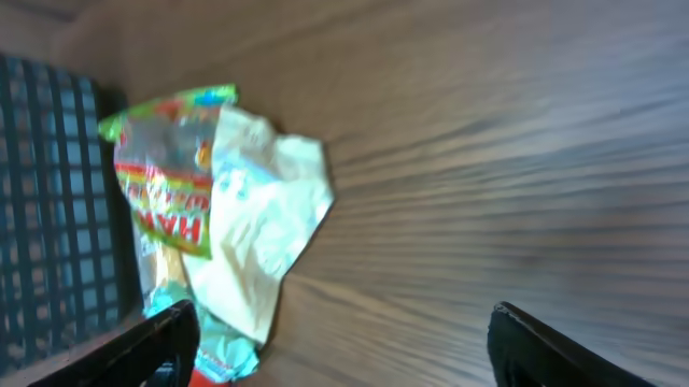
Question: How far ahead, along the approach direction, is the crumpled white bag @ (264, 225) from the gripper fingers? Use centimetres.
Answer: 16.8 centimetres.

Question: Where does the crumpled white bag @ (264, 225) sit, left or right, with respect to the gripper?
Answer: Left.

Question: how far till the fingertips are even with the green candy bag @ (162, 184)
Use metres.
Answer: 0.192 metres.

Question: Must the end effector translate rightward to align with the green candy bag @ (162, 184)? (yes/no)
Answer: No.

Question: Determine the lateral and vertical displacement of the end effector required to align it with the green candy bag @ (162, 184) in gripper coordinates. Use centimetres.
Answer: Left by 15.0 centimetres, down by 4.3 centimetres.

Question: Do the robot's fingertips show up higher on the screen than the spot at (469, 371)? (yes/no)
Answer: Yes.

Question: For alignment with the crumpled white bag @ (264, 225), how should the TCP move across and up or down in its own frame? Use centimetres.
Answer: Left by 6.2 centimetres, down by 6.7 centimetres.

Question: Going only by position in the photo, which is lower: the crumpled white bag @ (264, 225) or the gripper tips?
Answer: The gripper tips.

